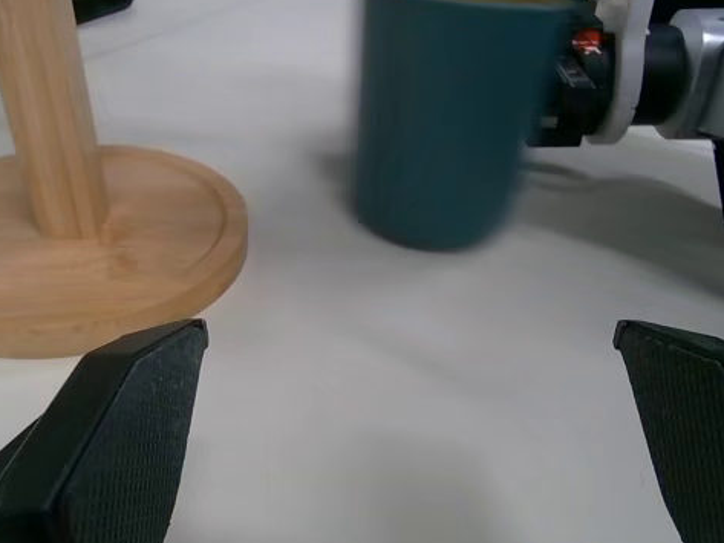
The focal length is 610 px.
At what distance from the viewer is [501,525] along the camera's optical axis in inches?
6.04

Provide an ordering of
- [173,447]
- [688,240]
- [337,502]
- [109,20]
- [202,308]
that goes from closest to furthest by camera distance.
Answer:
1. [173,447]
2. [337,502]
3. [202,308]
4. [688,240]
5. [109,20]

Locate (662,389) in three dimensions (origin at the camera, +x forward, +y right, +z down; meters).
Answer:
(0.089, 0.045, 0.018)

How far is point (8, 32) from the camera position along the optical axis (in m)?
0.18

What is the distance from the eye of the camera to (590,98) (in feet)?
0.90

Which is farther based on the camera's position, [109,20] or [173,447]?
[109,20]

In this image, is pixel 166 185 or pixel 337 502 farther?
pixel 166 185

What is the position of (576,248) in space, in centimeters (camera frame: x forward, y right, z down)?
(28.8, 10.2, -1.1)

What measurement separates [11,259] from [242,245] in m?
0.08

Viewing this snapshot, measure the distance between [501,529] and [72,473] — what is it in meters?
0.12

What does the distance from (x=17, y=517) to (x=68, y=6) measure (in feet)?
0.59

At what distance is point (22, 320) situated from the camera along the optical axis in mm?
182

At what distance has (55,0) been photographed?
0.18 meters

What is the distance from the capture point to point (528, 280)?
25.9 cm

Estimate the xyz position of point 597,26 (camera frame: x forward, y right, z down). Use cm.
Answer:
(27.6, 10.7, -11.1)

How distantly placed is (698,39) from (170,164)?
243mm

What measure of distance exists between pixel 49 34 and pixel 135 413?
0.519ft

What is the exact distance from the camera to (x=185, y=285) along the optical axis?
0.685 feet

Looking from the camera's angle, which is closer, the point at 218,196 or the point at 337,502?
the point at 337,502

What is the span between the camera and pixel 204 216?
0.791ft

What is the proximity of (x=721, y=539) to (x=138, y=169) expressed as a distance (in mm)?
249

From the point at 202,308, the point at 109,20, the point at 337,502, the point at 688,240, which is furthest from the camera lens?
the point at 109,20

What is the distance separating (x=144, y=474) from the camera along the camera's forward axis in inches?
2.90
